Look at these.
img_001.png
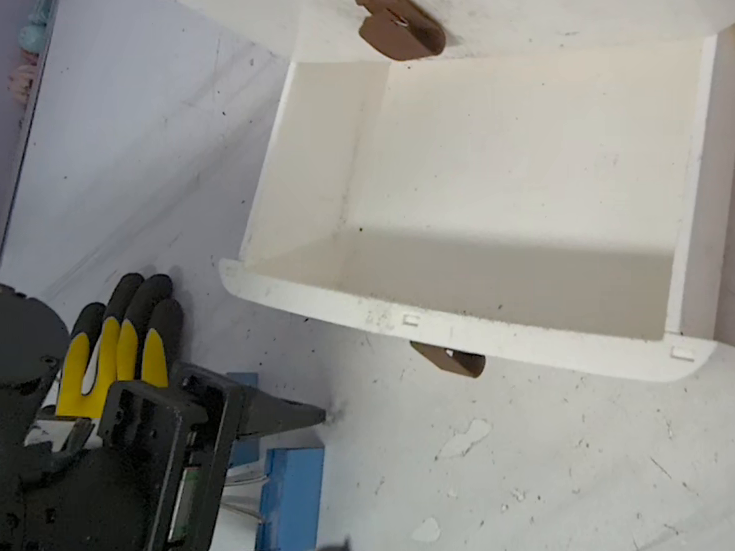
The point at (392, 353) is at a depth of 0.410 meters.
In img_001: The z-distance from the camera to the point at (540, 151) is 0.362 meters.
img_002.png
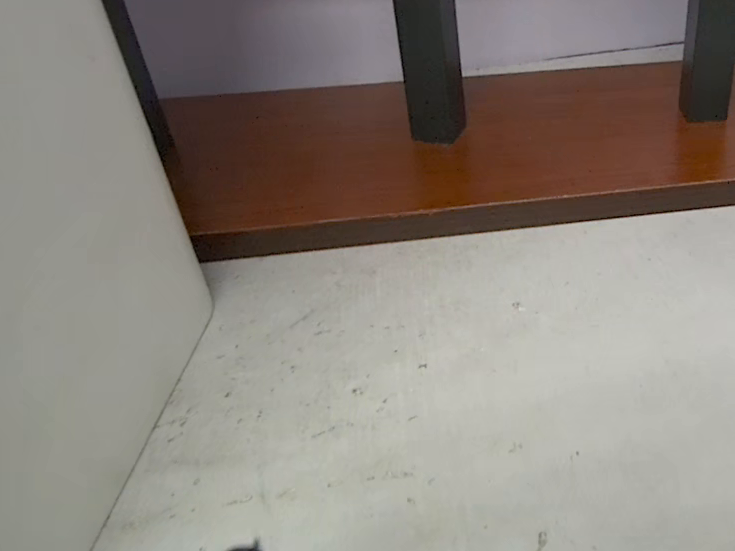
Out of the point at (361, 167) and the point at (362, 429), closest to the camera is the point at (362, 429).
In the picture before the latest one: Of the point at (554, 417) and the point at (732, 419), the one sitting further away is the point at (554, 417).
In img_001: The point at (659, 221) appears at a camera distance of 0.308 meters.
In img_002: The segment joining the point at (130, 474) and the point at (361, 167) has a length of 0.172 meters.
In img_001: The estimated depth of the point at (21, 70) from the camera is 0.852 meters.
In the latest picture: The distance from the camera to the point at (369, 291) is 0.323 meters.
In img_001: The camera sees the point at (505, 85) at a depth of 0.384 meters.
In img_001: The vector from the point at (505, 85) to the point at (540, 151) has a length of 0.049 meters.
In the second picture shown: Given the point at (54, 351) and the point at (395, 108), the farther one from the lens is the point at (395, 108).
